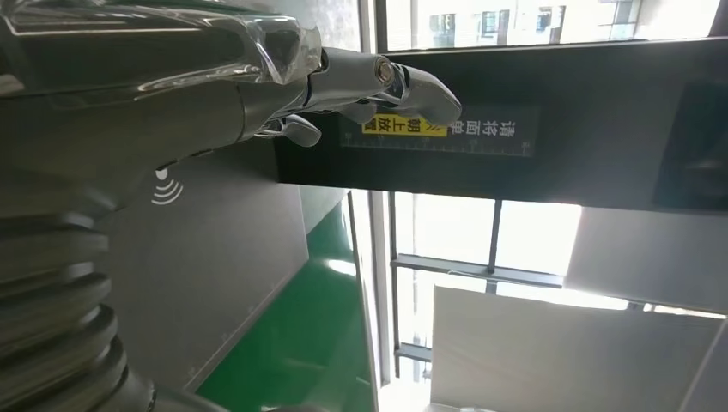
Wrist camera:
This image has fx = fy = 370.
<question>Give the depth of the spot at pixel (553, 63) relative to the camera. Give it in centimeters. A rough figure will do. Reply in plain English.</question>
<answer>The spot at pixel (553, 63) sits about 30 centimeters away.</answer>
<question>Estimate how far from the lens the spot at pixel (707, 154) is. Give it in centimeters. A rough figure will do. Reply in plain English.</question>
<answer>Approximately 29 centimeters.</answer>
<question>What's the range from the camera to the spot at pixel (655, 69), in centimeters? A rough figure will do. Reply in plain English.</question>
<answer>I'd estimate 28 centimeters.</answer>
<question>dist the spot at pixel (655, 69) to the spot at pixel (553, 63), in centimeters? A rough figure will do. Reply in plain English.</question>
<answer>7 centimeters</answer>
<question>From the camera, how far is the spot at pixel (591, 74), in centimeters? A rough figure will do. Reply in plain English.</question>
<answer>I'd say 29 centimeters.</answer>
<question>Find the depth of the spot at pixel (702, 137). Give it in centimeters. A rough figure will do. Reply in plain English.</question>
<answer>About 29 centimeters from the camera.</answer>
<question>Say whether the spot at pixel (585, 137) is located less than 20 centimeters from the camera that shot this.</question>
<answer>No</answer>
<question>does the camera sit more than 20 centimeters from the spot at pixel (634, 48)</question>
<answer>Yes</answer>
